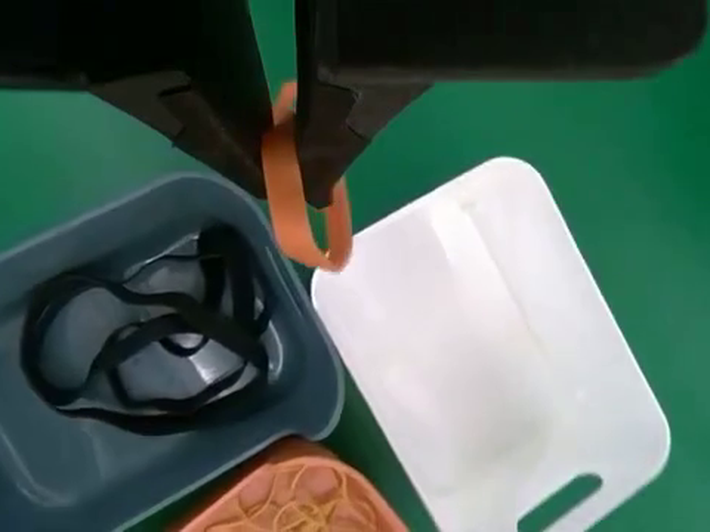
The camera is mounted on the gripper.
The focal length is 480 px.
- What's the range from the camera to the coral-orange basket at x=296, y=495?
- 0.301 metres
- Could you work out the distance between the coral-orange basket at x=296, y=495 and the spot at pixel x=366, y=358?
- 0.097 metres
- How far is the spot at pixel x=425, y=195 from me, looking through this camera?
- 0.318 metres
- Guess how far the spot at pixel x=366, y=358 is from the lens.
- 0.309 metres
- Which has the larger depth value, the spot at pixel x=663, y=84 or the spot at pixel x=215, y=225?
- the spot at pixel x=663, y=84
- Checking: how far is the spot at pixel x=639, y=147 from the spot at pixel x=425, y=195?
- 0.171 metres
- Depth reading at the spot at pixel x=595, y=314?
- 0.280 metres
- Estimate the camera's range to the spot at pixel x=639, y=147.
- 0.356 metres
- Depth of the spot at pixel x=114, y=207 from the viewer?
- 0.211 metres
